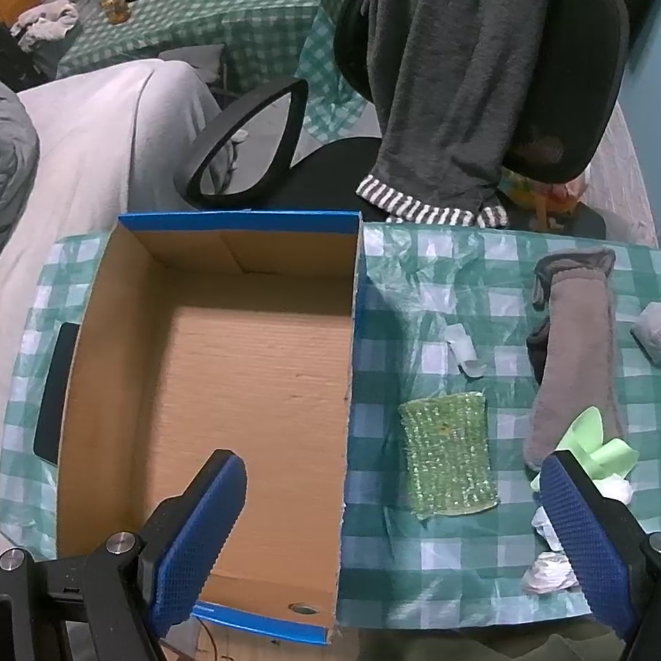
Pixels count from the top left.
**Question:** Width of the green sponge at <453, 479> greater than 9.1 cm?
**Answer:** No.

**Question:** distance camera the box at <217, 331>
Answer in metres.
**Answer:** 0.395 m.

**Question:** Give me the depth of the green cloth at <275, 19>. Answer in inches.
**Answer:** 43.6 in.

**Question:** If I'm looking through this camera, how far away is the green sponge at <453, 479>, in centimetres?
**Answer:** 34.9 cm.

